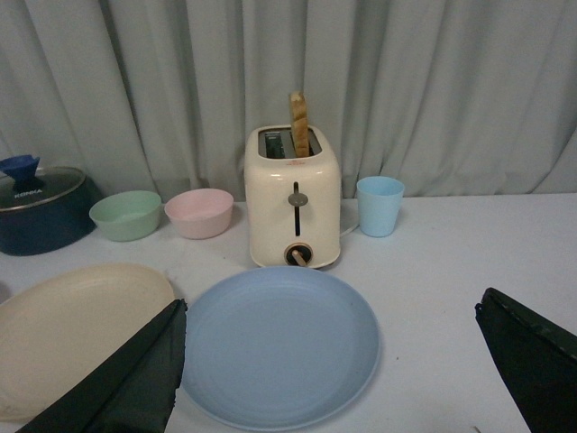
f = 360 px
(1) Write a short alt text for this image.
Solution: A robot gripper's view of a white table with plates, bowls, a cup, a pot and a toaster in front of a grey curtain.
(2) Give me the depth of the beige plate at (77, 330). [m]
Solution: 0.429 metres
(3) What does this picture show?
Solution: It shows kitchen items, including a toaster, two large plates, two small bowls, a cup and a lidded pot, on a white table seen between the dark jaws of a gripper.
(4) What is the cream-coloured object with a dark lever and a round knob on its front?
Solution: It is a toaster.
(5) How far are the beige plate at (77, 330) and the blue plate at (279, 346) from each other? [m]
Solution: 0.247 metres
